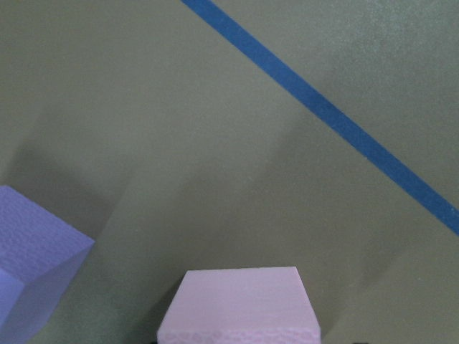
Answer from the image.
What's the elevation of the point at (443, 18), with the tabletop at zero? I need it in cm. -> It's 0.0 centimetres up.
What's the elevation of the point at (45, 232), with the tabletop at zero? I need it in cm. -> Its height is 2.0 centimetres.
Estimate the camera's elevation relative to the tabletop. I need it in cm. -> The camera is at 18.0 centimetres.
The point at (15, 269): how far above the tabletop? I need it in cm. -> Its height is 5.6 centimetres.
